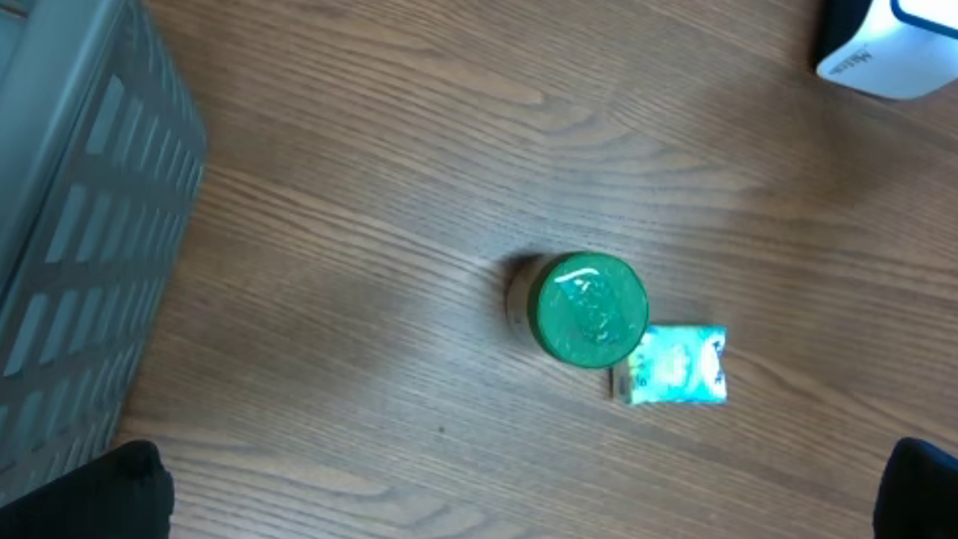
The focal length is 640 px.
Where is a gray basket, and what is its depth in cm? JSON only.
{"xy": [28, 128], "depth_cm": 13.3}
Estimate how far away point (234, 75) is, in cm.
40.9
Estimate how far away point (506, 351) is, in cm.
43.1
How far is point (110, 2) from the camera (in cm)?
13.8
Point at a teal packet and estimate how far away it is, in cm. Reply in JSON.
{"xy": [670, 371], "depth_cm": 41.6}
